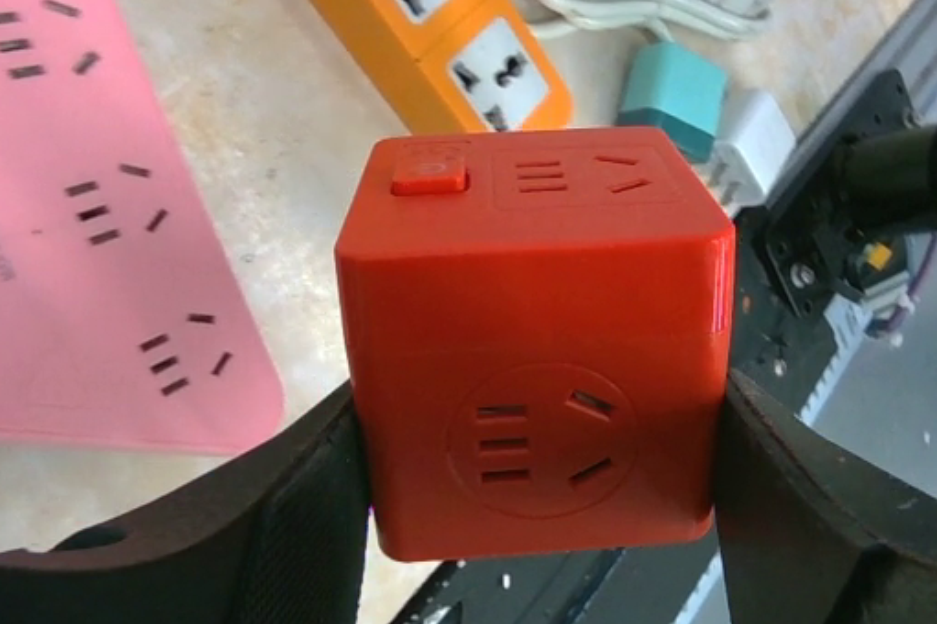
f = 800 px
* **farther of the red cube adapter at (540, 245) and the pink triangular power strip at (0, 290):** the pink triangular power strip
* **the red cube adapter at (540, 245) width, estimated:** 5.7 cm
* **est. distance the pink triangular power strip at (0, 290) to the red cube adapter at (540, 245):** 13.9 cm
